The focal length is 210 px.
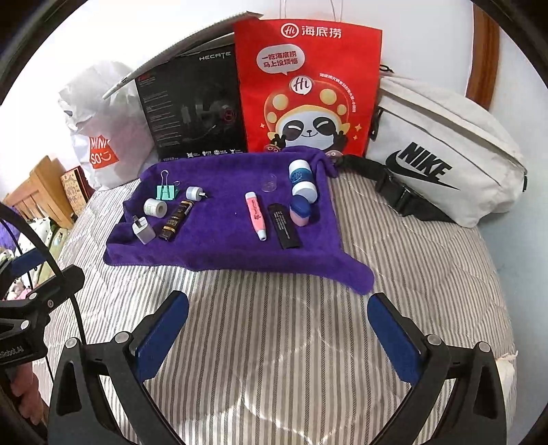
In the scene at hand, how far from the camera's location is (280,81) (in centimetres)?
27.6

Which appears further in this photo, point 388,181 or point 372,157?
point 372,157

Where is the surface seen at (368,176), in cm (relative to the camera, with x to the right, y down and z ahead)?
(16.8, -10.4, 36.0)

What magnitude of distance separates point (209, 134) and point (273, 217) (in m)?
0.231

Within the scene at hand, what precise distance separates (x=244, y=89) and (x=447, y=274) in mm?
430

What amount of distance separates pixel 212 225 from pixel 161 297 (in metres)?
0.127

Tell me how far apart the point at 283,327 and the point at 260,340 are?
0.095 ft

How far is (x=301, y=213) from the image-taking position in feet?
0.877

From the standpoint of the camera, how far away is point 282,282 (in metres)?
0.245

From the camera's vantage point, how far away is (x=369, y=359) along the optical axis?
18.0 centimetres

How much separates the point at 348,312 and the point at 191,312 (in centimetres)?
18.3

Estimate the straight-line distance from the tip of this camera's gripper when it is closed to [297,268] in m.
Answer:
0.113

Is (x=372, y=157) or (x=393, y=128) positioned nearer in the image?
(x=393, y=128)

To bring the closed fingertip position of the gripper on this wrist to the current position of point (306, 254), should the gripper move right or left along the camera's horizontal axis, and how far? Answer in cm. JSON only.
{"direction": "right", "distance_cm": 2.9}

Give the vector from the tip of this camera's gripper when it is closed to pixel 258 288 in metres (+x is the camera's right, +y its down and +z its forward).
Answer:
(-0.024, 0.030, 0.113)

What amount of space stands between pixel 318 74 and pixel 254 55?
0.104 m

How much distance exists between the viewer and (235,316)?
0.222 m

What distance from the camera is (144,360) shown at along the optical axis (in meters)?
0.058

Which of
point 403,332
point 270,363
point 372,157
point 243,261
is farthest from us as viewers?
point 372,157

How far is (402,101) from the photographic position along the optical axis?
0.254m

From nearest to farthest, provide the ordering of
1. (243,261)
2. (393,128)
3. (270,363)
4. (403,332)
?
(403,332) → (270,363) → (243,261) → (393,128)

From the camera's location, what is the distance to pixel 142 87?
26.9 cm

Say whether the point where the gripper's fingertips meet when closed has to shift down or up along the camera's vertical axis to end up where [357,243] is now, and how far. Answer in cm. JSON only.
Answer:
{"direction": "up", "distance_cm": 2.2}

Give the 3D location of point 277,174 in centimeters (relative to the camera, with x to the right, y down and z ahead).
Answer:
(-0.1, -10.2, 36.2)

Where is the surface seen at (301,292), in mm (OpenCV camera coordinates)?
(26, 69, 236)

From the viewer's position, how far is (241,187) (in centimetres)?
34.7

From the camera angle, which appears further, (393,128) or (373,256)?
(393,128)
